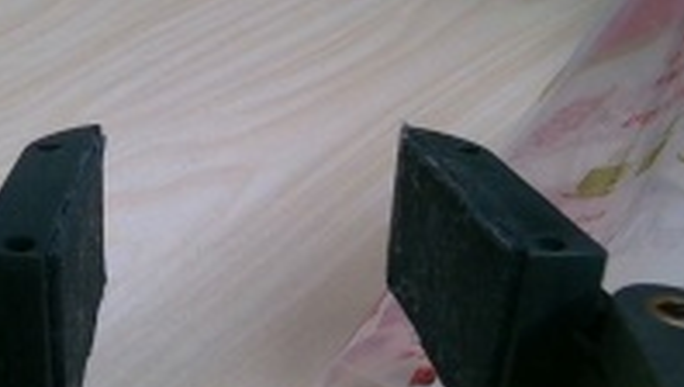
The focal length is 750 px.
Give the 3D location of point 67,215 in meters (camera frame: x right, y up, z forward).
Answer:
(-0.032, -0.003, 0.085)

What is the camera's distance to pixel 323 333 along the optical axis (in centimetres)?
25.0

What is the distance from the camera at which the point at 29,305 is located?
0.246 ft

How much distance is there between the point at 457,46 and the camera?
0.37 metres

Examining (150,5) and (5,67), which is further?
(150,5)

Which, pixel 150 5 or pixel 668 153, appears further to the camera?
pixel 150 5

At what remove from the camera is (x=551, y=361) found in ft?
0.28

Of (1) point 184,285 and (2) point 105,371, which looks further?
(1) point 184,285

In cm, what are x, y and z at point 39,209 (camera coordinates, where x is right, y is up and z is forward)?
(-3.5, -0.2, 8.3)

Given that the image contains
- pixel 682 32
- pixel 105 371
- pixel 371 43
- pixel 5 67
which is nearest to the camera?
pixel 682 32

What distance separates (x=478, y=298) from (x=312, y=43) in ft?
0.86

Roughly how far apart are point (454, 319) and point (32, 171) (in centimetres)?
5.7

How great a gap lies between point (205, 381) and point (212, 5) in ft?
0.59

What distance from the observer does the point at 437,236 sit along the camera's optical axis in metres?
0.10

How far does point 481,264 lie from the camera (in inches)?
3.48

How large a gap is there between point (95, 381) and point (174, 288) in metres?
0.04

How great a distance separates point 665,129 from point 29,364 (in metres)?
0.13

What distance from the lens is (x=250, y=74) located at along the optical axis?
12.37 inches

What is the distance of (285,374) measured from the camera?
0.24 meters

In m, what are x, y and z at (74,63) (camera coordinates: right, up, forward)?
(-0.106, 0.052, 0.286)

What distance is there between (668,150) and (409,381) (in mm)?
100

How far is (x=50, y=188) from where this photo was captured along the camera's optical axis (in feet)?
0.29

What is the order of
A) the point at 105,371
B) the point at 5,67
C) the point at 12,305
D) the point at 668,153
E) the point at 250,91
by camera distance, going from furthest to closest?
the point at 250,91 > the point at 5,67 > the point at 105,371 > the point at 668,153 > the point at 12,305
